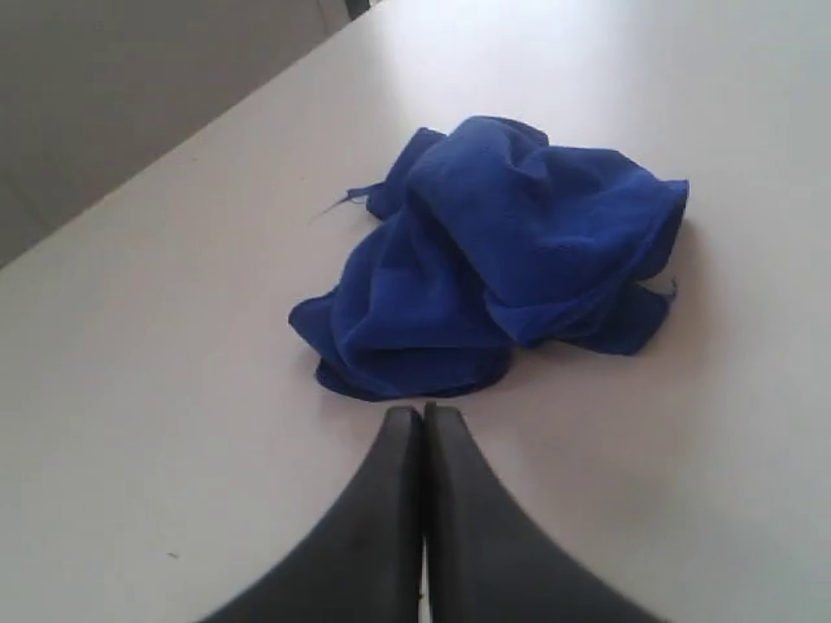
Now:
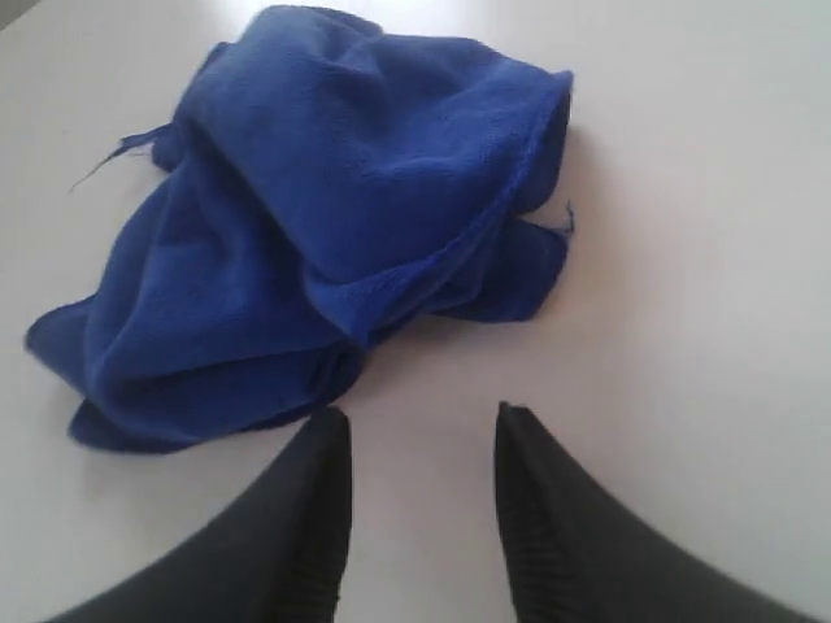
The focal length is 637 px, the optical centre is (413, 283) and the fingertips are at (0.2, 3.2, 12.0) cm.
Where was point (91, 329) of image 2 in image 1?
[336, 315]
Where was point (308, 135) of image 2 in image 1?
[499, 214]
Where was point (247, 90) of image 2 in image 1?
[460, 180]
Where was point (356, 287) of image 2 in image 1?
[522, 311]
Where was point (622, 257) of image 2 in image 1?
[709, 321]
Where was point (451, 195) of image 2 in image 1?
[590, 264]
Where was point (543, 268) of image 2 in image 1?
[648, 320]
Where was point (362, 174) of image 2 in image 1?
[535, 244]
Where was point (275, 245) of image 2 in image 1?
[463, 279]
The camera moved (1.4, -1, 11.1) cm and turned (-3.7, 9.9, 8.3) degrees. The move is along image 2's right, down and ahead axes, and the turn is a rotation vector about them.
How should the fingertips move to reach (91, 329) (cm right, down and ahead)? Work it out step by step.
Match in image 1: (336, 315)
Lens distortion: small
With the camera's turn undone = (336, 315) rotated by (3.7, -9.9, -8.3) degrees = (224, 294)
Shift in x = 224 − 91 = 133 px
Pixels from centre = 224 − 413 = -189 px
Depth = (focal length × move right − pixels from centre × move ahead) ÷ shift = (637 × 1.4 − (-189) × 11.1) ÷ 133 = (891.8 − (-2097.9)) ÷ 133 = 2989.7 ÷ 133 = 22.5 cm
Right of the camera ≈ -11.2 cm
Down from the camera ≈ 1.6 cm
Offset = (right, down, depth) − fingertips = (-11.2, 1.6, 22.5) − (0.2, 3.2, 12.0) = (-11.4, -1.6, 10.5) cm
Between the fingers? no
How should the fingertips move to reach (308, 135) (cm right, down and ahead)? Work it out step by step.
Match in image 1: (499, 214)
Lens distortion: small
With the camera's turn undone = (499, 214) rotated by (3.7, -9.9, -8.3) degrees = (375, 169)
Shift in x = 375 − 308 = 67 px
Pixels from centre = 375 − 413 = -38 px
Depth = (focal length × move right − pixels from centre × move ahead) ÷ shift = (637 × 1.4 − (-38) × 11.1) ÷ 67 = (891.8 − (-421.8)) ÷ 67 = 1313.6 ÷ 67 = 19.6 cm
Right of the camera = (x − centre x) × depth ÷ focal length = (308 − 413) × 19.6 ÷ 637 = -3.2 cm
Down from the camera = (y − centre y) × depth ÷ focal length = (135 − 283) × 19.6 ÷ 637 = -4.6 cm
Offset = (right, down, depth) − fingertips = (-3.2, -4.6, 19.6) − (0.2, 3.2, 12.0) = (-3.4, -7.8, 7.6) cm
Between the fingers? no
